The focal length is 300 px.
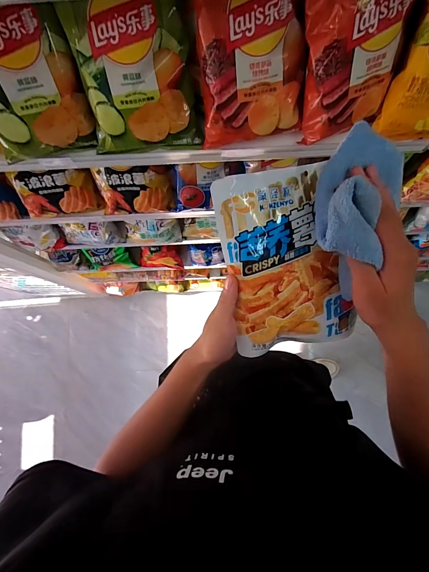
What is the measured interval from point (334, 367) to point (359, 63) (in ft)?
4.514

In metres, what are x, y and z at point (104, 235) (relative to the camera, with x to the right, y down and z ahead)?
(-0.305, -0.139, 0.827)

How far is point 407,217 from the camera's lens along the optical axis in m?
0.827

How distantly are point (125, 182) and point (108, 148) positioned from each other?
0.146 metres

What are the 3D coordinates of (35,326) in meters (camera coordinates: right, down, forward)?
(-0.933, 0.213, 1.562)

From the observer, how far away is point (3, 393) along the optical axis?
5.016 ft

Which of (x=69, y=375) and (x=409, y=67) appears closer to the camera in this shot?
(x=409, y=67)

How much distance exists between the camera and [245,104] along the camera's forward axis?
0.406 meters

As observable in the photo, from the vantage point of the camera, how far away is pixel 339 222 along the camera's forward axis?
0.258 meters

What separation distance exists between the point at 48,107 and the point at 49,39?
0.243 feet

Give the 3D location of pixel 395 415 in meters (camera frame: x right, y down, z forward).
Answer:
(0.230, 0.165, 0.374)

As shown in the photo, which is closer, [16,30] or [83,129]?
[16,30]

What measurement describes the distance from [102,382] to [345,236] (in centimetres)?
153.7

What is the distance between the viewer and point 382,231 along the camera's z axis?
28.3 cm

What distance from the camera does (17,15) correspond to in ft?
1.119

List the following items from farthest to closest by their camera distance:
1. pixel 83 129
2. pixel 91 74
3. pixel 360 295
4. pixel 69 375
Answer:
1. pixel 69 375
2. pixel 83 129
3. pixel 91 74
4. pixel 360 295

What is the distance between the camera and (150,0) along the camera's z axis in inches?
13.26

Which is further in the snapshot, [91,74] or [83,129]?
[83,129]

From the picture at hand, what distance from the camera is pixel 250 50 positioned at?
0.361m

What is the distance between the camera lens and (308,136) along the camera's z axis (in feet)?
1.461

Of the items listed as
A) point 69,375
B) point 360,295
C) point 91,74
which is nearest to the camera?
point 360,295

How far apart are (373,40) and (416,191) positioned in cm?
35.8

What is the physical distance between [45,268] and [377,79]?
1068 mm
